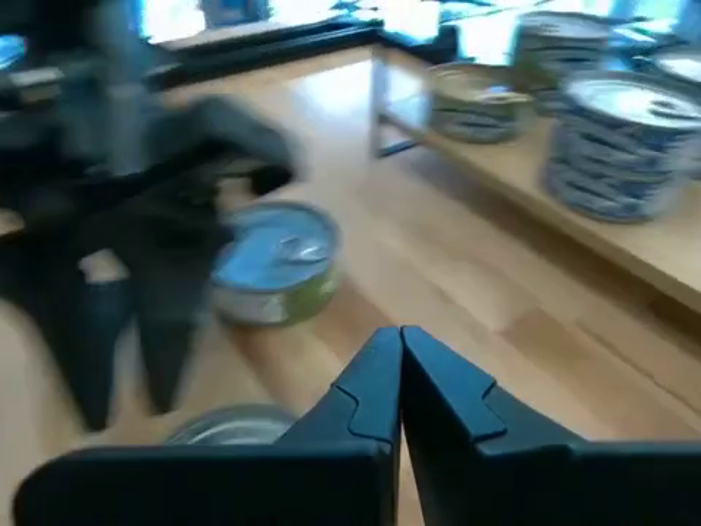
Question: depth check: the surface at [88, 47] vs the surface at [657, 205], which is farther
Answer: surface at [657, 205]

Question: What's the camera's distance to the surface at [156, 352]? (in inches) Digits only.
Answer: 6.9

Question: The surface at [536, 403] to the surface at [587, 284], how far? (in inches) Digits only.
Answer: 4.3

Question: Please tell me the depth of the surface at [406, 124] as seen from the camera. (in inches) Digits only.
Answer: 15.5

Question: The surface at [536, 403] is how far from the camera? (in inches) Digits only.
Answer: 9.7

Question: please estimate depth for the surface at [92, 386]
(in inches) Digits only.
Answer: 7.9

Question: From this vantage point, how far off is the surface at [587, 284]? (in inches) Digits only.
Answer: 12.4

